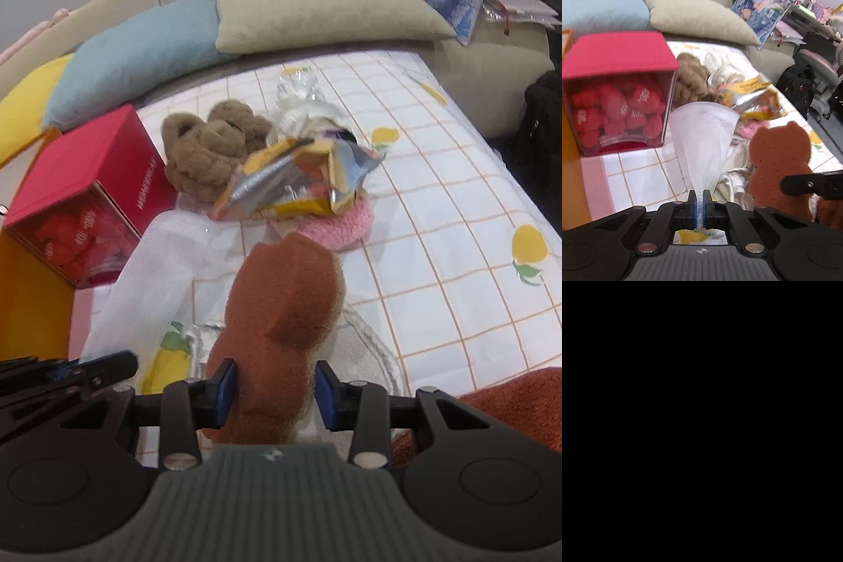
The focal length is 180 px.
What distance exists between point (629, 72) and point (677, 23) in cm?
46.5

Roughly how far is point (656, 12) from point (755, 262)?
642mm

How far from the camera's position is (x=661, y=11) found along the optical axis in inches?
18.59

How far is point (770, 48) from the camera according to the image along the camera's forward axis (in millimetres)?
815

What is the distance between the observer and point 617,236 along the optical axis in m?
0.061

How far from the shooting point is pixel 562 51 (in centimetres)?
14.2

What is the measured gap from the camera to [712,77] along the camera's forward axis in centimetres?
34.2

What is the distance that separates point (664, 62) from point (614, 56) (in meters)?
0.052

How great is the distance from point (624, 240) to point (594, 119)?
150 mm

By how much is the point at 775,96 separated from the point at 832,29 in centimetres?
201.0

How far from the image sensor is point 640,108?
0.620ft

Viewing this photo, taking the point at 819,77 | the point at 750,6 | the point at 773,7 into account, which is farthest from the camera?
the point at 819,77

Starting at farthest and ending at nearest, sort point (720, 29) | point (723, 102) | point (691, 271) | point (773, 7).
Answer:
point (773, 7) > point (720, 29) > point (723, 102) > point (691, 271)

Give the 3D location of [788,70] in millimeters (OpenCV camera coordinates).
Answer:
(464, -386, 864)

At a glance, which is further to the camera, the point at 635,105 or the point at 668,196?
the point at 668,196

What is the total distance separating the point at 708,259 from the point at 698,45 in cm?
58.6

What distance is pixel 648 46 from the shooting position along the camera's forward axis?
0.181 meters

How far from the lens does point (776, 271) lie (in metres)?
0.044

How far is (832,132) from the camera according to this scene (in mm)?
1316

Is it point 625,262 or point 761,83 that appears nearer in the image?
point 625,262

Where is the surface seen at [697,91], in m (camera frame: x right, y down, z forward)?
(-0.008, -0.072, 0.265)

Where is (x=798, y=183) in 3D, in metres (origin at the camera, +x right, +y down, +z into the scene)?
(0.091, 0.040, 0.154)

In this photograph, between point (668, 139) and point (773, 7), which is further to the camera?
point (773, 7)
